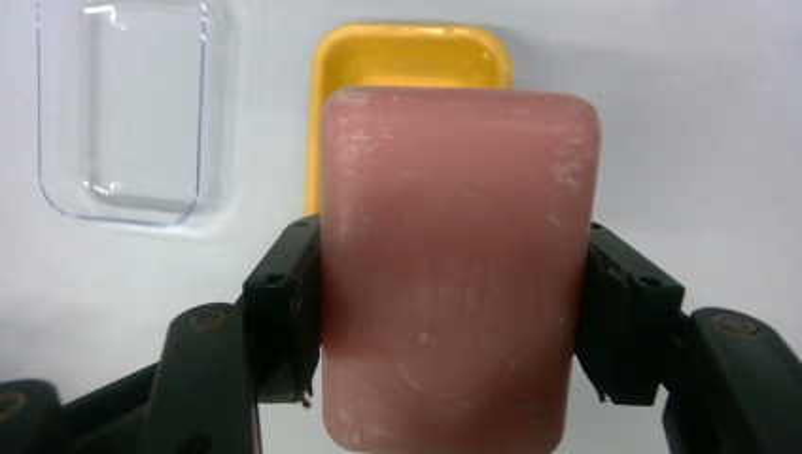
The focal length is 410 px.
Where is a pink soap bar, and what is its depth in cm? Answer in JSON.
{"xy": [460, 165], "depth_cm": 6.7}
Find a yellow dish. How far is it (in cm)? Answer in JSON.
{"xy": [371, 53], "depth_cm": 19.9}
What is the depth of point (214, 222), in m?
0.248
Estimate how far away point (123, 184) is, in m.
0.252
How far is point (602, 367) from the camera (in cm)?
7.4
